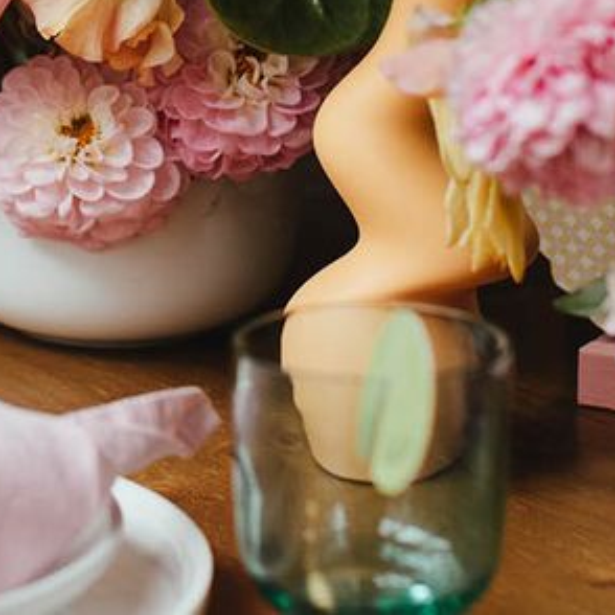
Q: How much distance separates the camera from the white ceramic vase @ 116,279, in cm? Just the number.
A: 144.8
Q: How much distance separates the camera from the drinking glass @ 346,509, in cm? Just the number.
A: 115.2
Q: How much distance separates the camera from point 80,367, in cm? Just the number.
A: 145.8
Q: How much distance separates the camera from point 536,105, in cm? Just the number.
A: 112.1
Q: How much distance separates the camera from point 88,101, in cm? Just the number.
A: 142.2
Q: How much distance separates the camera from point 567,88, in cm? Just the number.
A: 111.8
